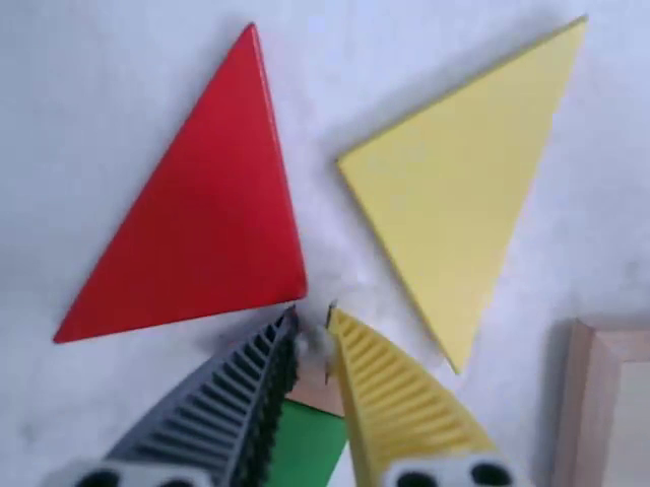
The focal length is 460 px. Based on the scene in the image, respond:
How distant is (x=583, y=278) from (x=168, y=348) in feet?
0.381

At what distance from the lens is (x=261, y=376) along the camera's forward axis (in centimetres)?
9.9

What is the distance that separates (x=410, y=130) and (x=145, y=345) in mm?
91

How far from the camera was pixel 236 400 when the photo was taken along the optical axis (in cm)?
9.2

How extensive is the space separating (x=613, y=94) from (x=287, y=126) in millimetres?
82

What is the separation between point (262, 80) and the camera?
10.3cm

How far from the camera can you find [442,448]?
81 mm

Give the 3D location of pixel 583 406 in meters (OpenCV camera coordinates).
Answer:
(0.071, 0.045, 0.127)

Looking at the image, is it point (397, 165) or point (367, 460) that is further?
point (397, 165)

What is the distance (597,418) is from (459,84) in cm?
10.4

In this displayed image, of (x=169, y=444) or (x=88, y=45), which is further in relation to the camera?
(x=88, y=45)

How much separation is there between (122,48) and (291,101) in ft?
0.137

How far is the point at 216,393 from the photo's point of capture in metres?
0.093

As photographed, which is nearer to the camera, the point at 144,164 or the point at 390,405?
the point at 390,405

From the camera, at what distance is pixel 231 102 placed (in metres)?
0.104

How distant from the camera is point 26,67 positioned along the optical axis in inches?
4.32

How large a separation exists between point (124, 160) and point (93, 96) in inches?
0.64

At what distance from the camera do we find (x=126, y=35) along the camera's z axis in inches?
4.27

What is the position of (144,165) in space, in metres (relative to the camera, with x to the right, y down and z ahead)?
(-0.045, -0.020, 0.116)

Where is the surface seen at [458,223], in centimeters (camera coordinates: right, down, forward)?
(3.3, -0.5, 11.2)

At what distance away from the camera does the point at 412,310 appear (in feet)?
0.416
